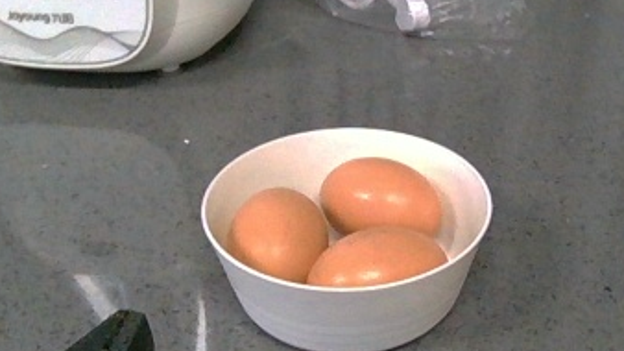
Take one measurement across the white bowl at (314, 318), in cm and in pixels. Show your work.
Actual span ≈ 10.9 cm
Edge pixels: (209, 241), (479, 241)
Span in pixels = 479 − 209 = 270 px
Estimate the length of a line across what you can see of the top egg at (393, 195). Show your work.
Actual span ≈ 5.3 cm
Edge pixels: (320, 194), (438, 197)
Span in pixels = √((438 − 320)² + (197 − 194)²) = 118 px
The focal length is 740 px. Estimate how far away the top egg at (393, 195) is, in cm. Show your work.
Distance = focal length × actual span / span in pixels = 740 × 5.3 / 118 = 33.2 cm
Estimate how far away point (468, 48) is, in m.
0.57
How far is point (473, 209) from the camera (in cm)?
31.0
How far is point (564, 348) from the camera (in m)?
0.29
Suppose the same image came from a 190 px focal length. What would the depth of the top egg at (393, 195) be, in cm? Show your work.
Distance = focal length × actual span / span in pixels = 190 × 5.3 / 118 = 8.5 cm
